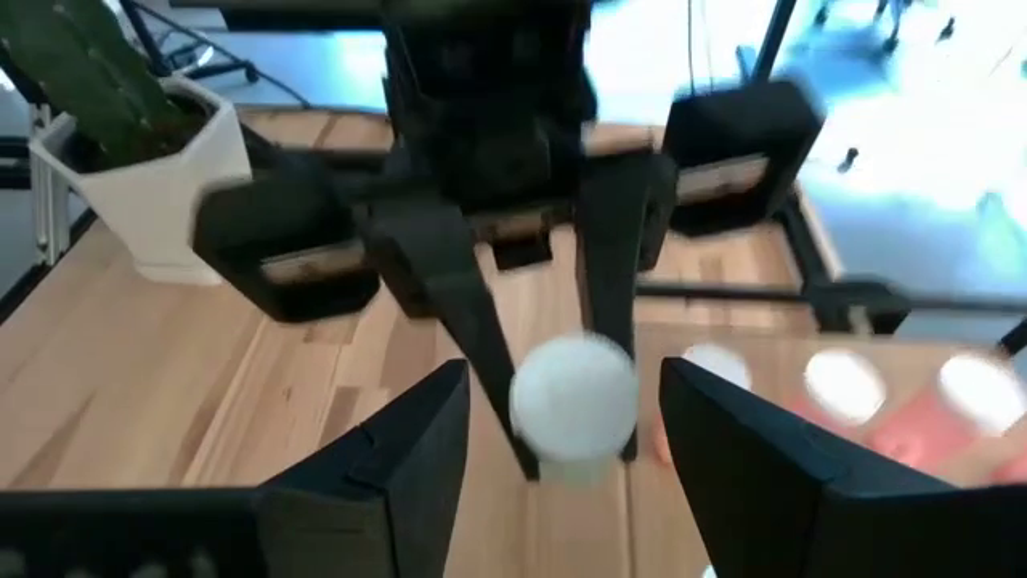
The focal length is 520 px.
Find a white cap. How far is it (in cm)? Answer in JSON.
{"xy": [575, 379], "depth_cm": 11.0}
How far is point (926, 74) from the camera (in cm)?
257.5
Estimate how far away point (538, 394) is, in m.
0.11
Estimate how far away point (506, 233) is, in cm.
17.2
